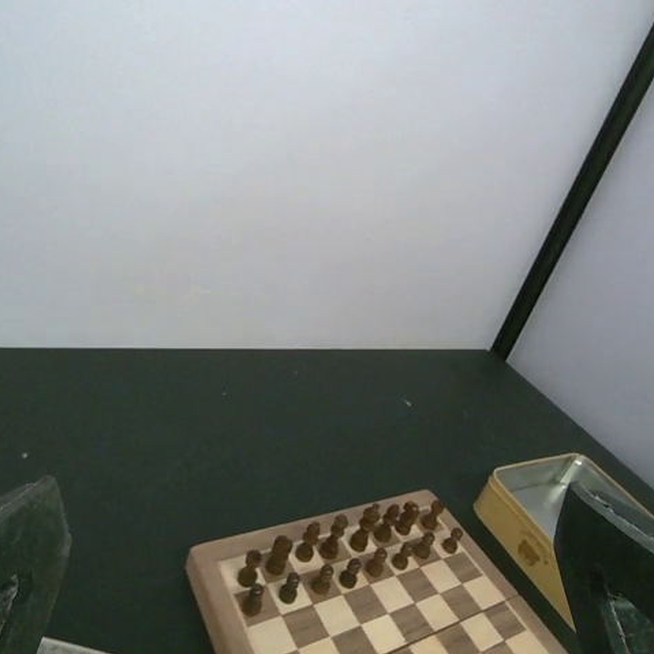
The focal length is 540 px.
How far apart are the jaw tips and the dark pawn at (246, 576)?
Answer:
roughly 396 mm
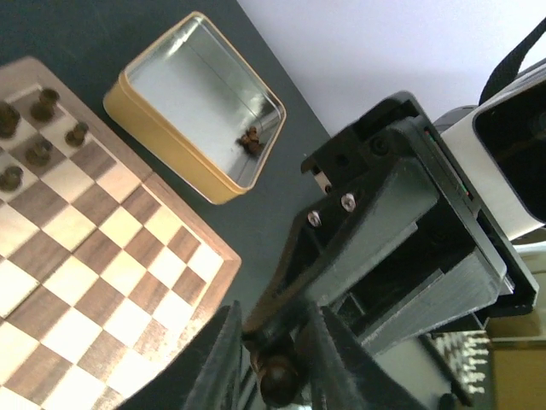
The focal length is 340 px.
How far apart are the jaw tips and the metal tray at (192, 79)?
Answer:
roughly 433 mm
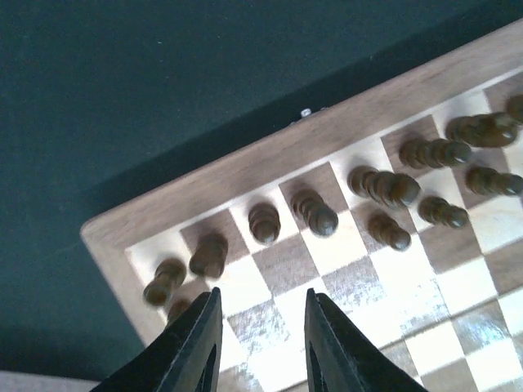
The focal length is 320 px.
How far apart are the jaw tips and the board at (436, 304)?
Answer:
roughly 144 mm
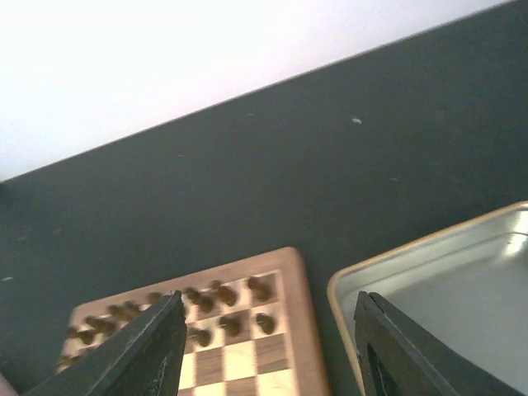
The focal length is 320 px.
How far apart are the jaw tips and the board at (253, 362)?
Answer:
roughly 218 mm
